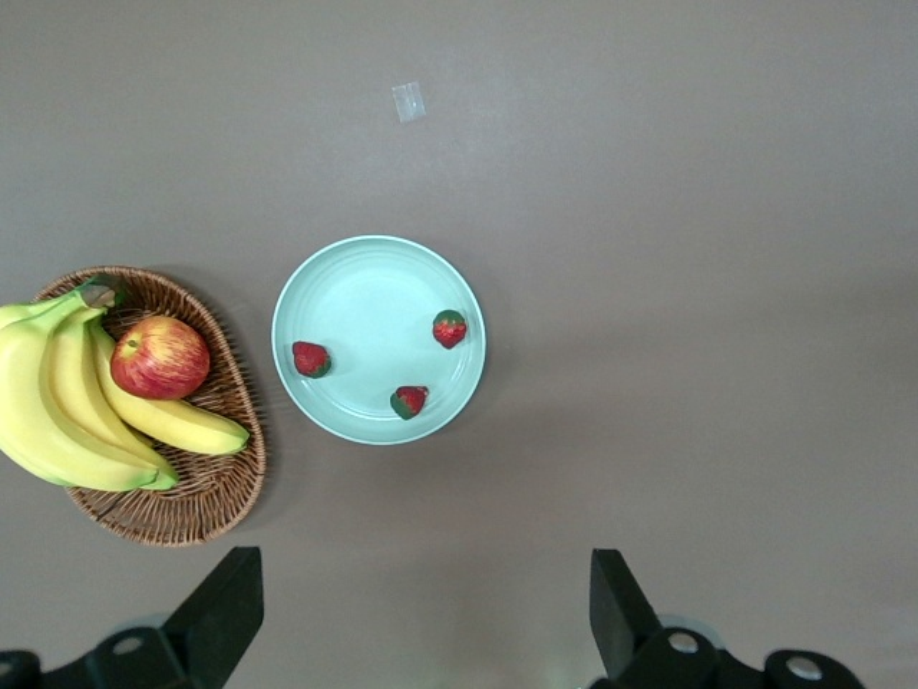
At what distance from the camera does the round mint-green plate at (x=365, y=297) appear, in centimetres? 52.9
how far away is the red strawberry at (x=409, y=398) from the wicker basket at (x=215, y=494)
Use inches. 8.9
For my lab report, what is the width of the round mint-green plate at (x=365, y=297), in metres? 0.199
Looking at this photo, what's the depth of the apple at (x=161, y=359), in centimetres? 47.4
